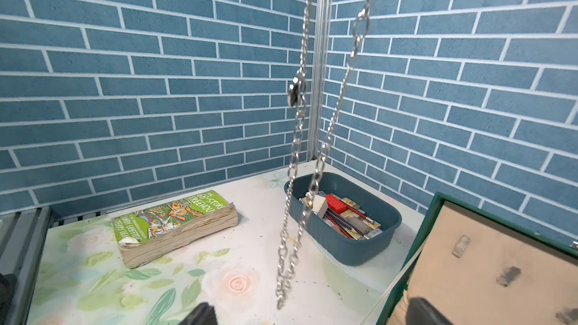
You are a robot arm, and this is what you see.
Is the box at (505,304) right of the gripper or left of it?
Right.
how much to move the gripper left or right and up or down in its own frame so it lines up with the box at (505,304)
7.2in to the right; 4.1in down.
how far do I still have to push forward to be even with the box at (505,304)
3.1in.
